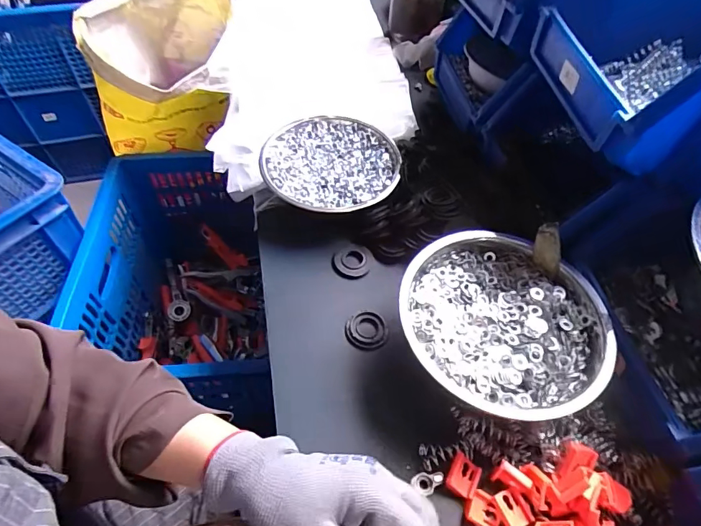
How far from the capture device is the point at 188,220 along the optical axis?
39.96 inches

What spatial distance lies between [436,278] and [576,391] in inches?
6.03

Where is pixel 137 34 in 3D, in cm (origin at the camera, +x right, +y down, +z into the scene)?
(-42.0, -45.1, 87.2)

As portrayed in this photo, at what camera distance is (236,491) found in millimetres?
279

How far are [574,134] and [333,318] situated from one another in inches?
15.57

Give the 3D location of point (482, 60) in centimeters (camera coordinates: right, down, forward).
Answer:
(18.4, -28.2, 61.6)

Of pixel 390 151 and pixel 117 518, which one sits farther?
pixel 390 151

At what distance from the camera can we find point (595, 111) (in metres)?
0.383

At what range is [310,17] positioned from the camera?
3.088 ft

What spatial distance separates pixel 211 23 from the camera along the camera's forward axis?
0.923 m

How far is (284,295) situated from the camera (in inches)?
18.74

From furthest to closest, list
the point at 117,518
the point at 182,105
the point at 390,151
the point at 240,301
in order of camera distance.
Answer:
the point at 240,301, the point at 182,105, the point at 390,151, the point at 117,518

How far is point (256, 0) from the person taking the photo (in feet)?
2.943

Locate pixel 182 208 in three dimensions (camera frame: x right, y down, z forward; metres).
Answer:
(-0.387, -0.125, 1.015)

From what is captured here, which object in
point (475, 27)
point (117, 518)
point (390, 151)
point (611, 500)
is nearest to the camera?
point (611, 500)

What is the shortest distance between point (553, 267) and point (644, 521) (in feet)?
0.731

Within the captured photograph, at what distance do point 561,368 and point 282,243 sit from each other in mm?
326

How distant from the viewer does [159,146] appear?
0.885 m

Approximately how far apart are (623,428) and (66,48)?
130.1 centimetres

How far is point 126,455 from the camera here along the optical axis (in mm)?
317

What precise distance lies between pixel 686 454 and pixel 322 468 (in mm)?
273

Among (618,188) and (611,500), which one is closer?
(611,500)

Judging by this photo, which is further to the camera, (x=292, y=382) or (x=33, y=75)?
(x=33, y=75)
